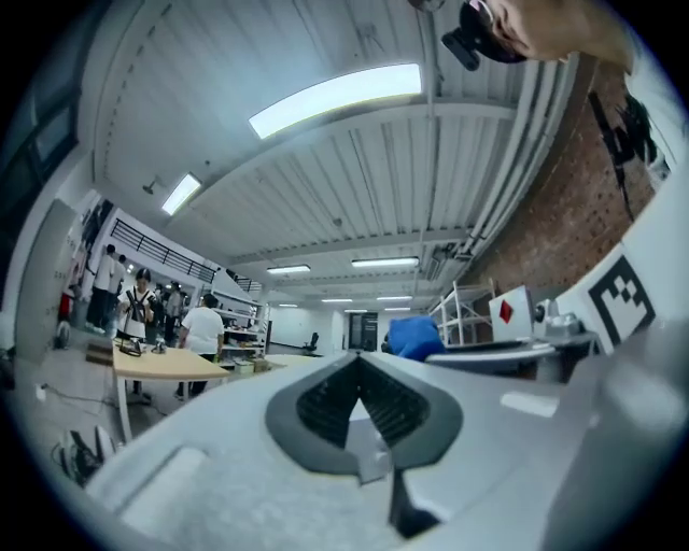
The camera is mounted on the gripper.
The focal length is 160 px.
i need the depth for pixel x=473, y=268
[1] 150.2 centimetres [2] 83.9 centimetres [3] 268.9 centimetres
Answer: [3]
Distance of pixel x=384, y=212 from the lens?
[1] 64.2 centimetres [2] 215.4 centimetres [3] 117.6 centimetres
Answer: [2]
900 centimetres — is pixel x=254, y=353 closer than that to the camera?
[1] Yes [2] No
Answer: [1]
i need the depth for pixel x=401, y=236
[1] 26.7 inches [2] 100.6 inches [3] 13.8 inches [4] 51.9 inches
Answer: [2]
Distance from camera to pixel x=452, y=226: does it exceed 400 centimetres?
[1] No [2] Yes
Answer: [1]
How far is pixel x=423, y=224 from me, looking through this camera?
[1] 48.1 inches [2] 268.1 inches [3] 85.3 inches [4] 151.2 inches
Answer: [3]
